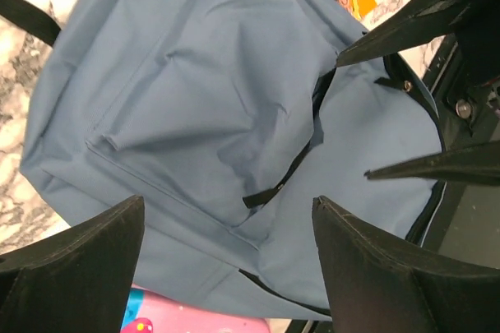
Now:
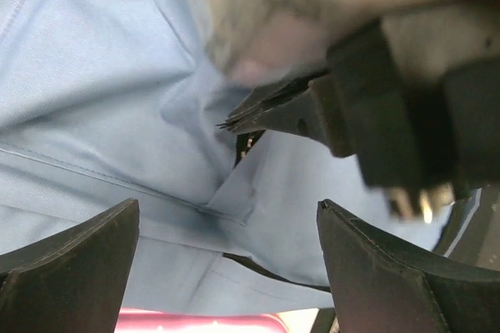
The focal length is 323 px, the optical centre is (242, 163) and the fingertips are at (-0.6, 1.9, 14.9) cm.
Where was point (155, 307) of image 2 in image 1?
[178, 296]
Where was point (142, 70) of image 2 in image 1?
[217, 123]
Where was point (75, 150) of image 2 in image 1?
[158, 171]
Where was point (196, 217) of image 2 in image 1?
[227, 237]
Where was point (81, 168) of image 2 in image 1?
[158, 184]
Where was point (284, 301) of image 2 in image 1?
[273, 310]
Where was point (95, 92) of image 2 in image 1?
[184, 134]
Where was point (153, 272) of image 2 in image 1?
[184, 270]
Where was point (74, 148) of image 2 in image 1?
[158, 170]
